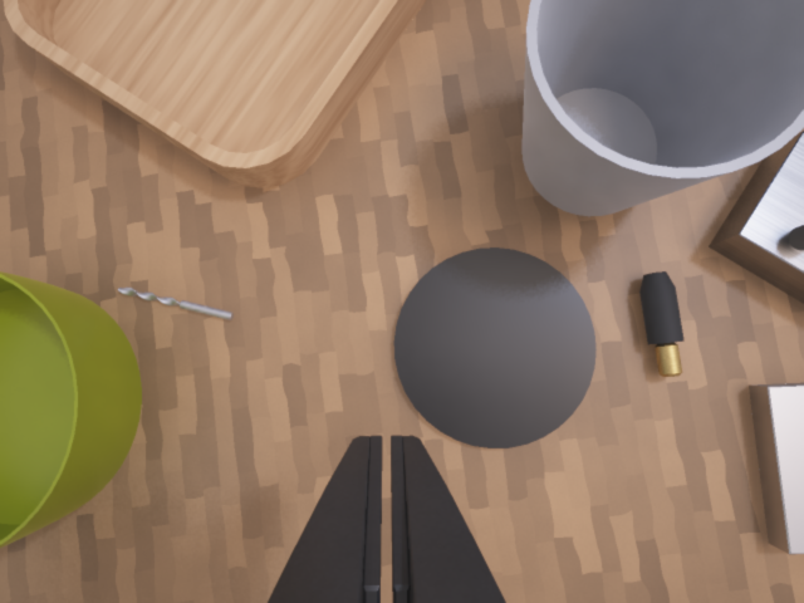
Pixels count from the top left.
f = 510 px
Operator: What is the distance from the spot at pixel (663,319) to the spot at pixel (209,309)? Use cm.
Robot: 19.6
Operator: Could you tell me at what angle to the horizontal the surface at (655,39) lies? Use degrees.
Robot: 81
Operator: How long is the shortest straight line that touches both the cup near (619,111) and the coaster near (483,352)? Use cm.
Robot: 2.5
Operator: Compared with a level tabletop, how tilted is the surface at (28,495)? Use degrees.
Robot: 0
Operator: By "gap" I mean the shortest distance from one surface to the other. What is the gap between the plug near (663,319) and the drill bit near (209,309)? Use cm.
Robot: 18.0
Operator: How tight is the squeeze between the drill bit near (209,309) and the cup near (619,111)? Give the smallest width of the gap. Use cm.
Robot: 14.6
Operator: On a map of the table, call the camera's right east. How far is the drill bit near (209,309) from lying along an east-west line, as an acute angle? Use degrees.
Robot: 14
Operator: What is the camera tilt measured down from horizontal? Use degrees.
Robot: 83
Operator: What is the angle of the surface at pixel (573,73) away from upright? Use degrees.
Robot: 9
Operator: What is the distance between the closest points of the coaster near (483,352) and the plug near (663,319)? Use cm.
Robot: 2.1
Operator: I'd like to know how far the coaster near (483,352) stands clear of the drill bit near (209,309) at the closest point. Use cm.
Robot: 7.5
